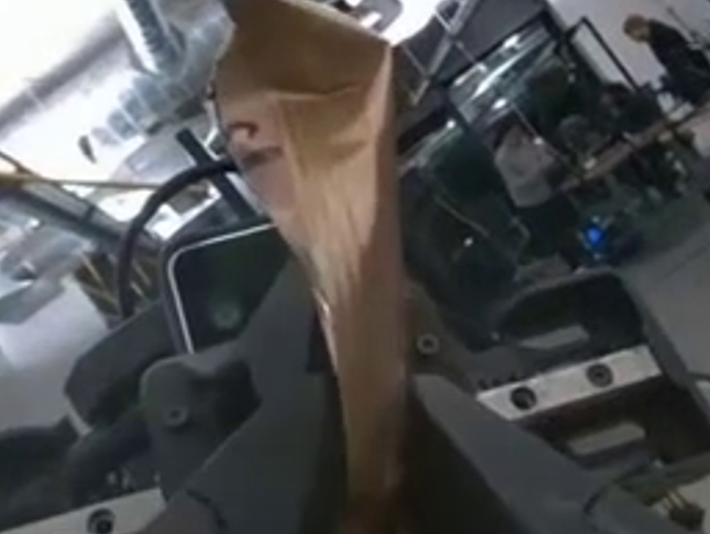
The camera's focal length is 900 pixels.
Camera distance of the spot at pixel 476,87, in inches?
213
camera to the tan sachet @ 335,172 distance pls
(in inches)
4
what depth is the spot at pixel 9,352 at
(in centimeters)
503
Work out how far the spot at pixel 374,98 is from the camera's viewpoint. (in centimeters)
10
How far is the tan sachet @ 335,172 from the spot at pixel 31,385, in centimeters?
531
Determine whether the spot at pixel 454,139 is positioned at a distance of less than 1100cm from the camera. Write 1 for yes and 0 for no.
1
